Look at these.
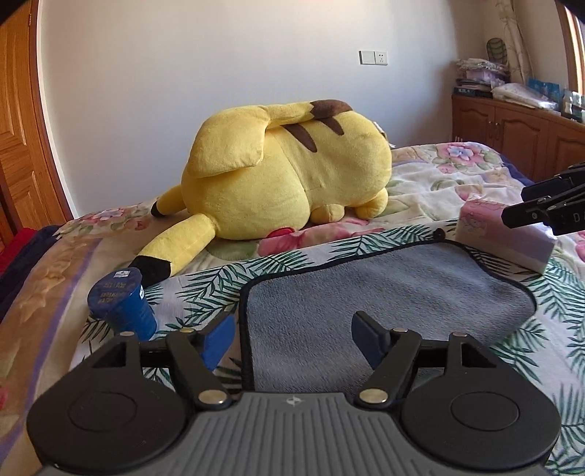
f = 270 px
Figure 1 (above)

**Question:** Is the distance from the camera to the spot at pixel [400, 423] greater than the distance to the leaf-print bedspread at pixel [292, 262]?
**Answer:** no

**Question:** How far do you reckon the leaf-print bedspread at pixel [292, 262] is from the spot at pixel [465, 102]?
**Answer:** 1682 mm

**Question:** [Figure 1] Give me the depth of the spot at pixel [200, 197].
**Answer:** 394 mm

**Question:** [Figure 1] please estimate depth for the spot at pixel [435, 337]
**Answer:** 201 mm

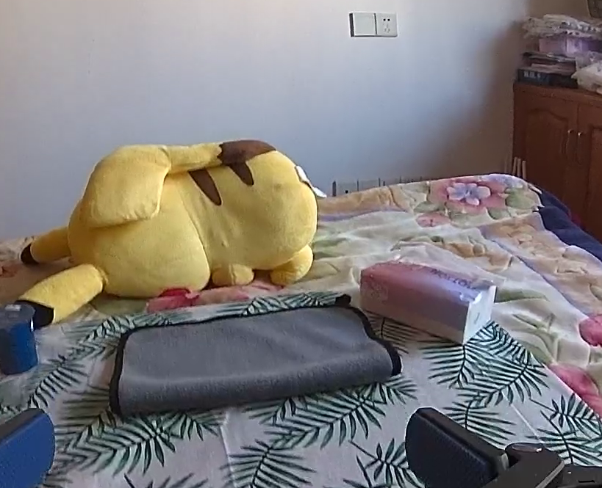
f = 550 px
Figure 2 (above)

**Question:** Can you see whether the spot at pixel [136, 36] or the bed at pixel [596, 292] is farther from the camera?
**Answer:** the spot at pixel [136, 36]

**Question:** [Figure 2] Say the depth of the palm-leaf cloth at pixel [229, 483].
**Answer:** 409 mm

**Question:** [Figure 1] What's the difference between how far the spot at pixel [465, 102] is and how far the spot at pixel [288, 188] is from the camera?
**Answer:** 830 mm

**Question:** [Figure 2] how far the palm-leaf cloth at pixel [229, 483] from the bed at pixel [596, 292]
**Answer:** 653 mm

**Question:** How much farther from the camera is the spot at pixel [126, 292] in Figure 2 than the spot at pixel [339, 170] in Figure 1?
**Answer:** 320 mm

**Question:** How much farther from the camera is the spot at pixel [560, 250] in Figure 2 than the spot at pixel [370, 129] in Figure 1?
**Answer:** 498 mm

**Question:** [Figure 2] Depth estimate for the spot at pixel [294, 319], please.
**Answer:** 656 mm

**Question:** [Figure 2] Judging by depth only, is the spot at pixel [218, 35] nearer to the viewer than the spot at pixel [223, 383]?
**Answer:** no

